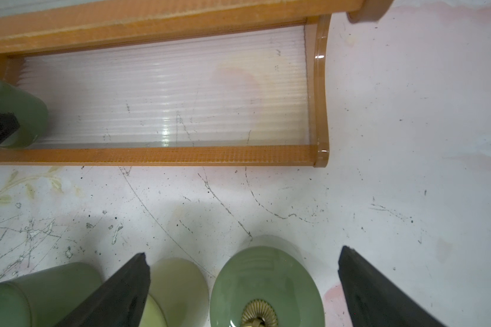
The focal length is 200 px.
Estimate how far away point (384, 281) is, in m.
0.071
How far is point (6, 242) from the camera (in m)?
0.265
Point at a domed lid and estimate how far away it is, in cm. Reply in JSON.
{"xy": [261, 274], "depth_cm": 14.0}
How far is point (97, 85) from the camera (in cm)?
30.2
